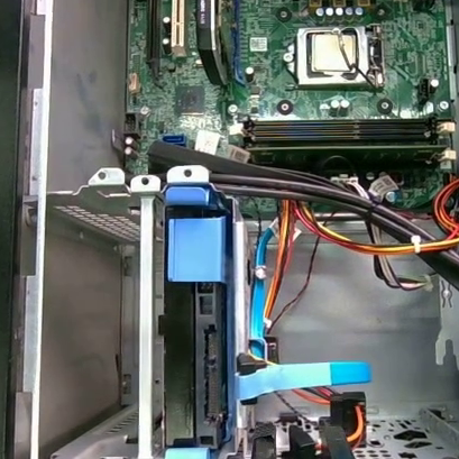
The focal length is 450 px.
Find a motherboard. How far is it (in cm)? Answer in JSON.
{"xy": [327, 84], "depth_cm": 32.9}
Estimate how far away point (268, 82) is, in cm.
33.4
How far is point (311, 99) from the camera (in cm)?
33.3
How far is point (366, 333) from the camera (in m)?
0.33
